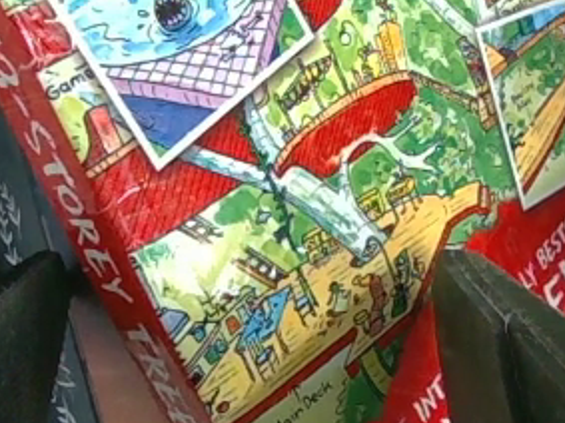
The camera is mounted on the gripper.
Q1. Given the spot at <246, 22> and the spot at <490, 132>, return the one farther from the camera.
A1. The spot at <490, 132>

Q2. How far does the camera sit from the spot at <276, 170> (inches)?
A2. 5.4in

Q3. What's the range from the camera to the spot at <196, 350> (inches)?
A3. 5.1in

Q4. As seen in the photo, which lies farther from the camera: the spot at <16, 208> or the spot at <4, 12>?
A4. The spot at <16, 208>

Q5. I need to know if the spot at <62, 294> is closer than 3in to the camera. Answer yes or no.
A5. No

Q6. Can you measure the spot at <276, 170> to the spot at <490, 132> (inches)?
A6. 2.1in

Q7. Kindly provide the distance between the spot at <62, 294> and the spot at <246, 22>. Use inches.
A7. 2.1in

